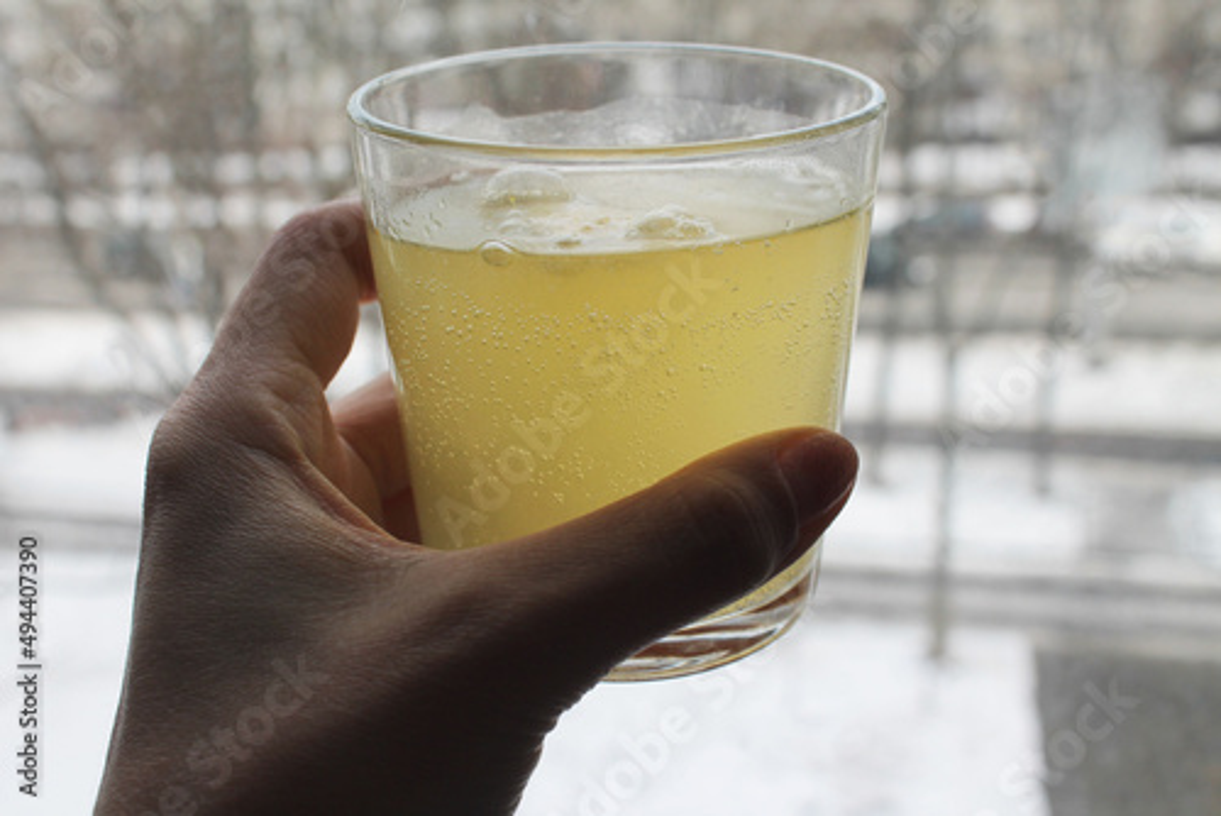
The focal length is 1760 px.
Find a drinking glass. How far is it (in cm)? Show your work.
Location: (614, 279)
Edge pixels: (614, 675), (658, 45)
Size in the image = √((658 - 614)² + (675 - 45)²) = 632 px
Physical size ≈ 9.5 cm
Depth = focal length · physical size / size in the image = 1760 · 9.5 / 632 = 26.5 cm
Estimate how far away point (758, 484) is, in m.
0.25
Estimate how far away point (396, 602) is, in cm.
25.5
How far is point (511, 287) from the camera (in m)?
0.26
